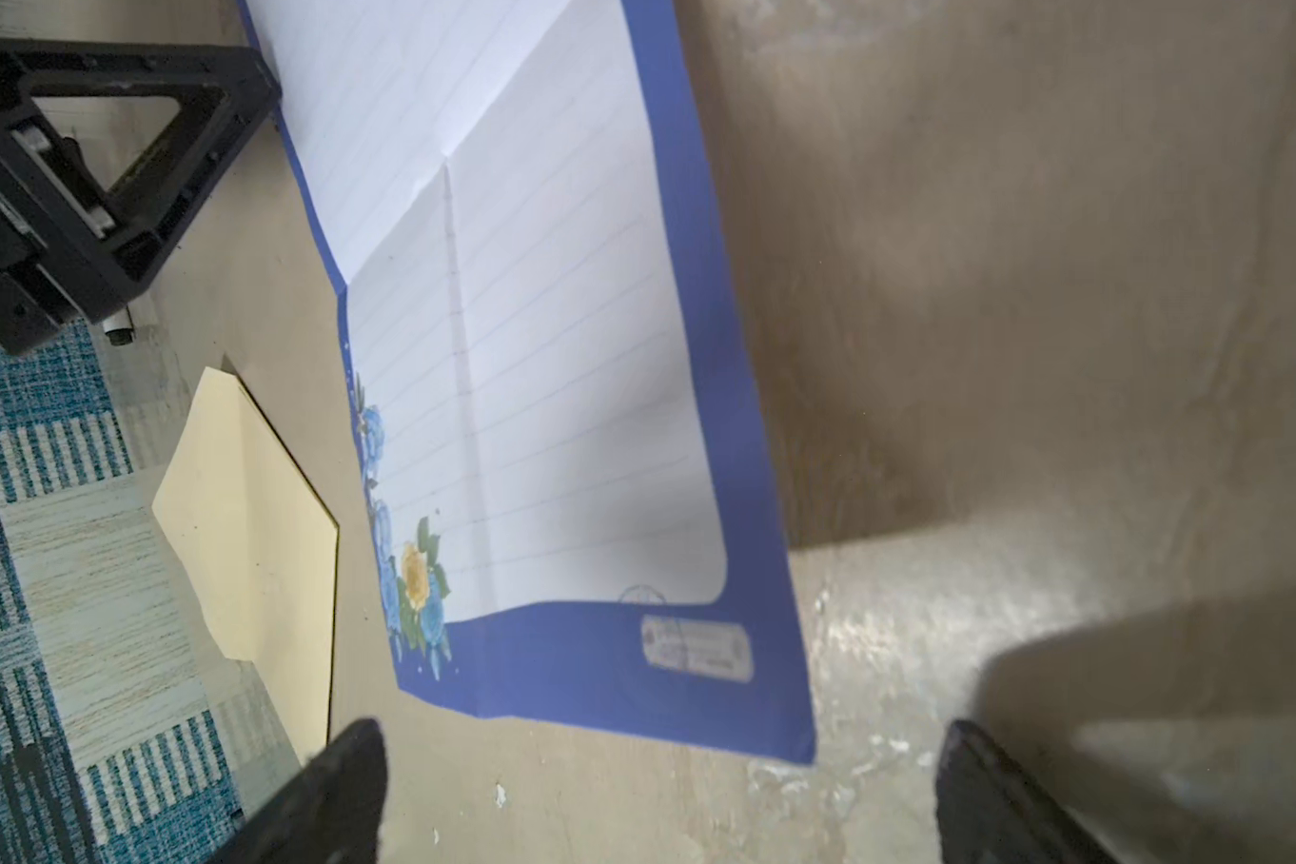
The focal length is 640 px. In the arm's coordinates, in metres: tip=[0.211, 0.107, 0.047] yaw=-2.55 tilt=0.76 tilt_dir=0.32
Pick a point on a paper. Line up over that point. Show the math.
Paper: pixel (245, 521)
Spot straight below the gripper: (790, 649)
Gap right in the image: about -0.359 m
Gap up in the image: about -0.097 m, ignoring height (the point only appears above the landing spot because of the viewpoint)
Image right, in the arm's axes = (cos(yaw), sin(yaw)) = (cos(-2.55), sin(-2.55)) = (-0.830, -0.558)
Image up, in the arm's axes = (-sin(yaw), cos(yaw)) = (0.558, -0.830)
Move = gap right * image right + gap up * image up = -0.359 * (-0.830, -0.558) + (-0.097) * (0.558, -0.830) = (0.244, 0.281) m
New position = tip + move = (0.211, 0.107) + (0.244, 0.281) = (0.455, 0.388) m
Length of the move = sqrt(0.244^2 + 0.281^2) = 0.372 m
Lined up already (within 0.02 m)? 0.372 >= 0.02, so no
